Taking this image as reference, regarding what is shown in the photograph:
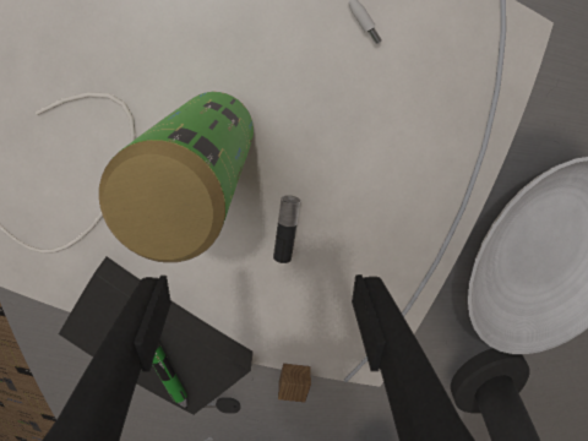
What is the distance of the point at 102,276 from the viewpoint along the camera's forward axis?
0.957 ft

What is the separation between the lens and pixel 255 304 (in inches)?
13.13

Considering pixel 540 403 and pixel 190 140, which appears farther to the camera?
pixel 540 403

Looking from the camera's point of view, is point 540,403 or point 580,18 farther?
point 540,403

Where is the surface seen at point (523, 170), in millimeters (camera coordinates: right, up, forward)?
(183, 39, 281)

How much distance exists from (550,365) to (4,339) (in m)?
2.004

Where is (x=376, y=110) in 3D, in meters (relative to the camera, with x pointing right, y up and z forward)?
(0.057, 0.074, 0.262)

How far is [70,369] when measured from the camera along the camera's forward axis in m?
0.383

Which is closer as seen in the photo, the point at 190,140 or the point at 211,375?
the point at 190,140

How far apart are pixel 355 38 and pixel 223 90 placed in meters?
0.094

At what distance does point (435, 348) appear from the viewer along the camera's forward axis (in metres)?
0.362

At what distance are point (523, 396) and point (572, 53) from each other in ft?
1.279

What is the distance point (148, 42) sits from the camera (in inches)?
9.37

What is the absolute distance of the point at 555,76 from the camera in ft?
0.810

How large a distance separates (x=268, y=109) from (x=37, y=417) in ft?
7.761

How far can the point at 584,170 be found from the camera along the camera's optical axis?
258 mm

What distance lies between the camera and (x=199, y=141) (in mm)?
153
